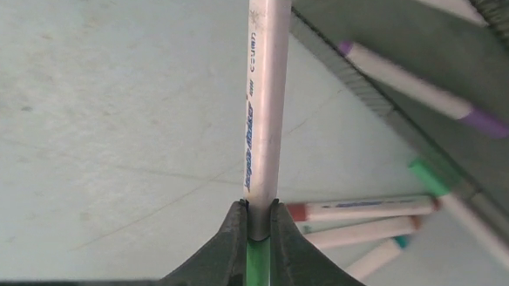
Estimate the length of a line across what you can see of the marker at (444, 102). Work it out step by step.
Physical size ≈ 12.4 cm
Edge pixels: (338, 46), (507, 135)
Apparent size = √((507 − 338)² + (135 − 46)²) = 191 px
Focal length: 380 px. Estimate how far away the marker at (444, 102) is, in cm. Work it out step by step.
Distance from the camera = focal length × physical size ÷ apparent size = 380 × 12.4 ÷ 191 = 24.7 cm
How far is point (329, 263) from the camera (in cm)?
8.6
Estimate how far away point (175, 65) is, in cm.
24.8
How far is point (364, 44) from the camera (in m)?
0.243
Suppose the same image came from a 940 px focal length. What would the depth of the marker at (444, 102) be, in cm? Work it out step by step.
Distance from the camera = focal length × physical size ÷ apparent size = 940 × 12.4 ÷ 191 = 61.0 cm
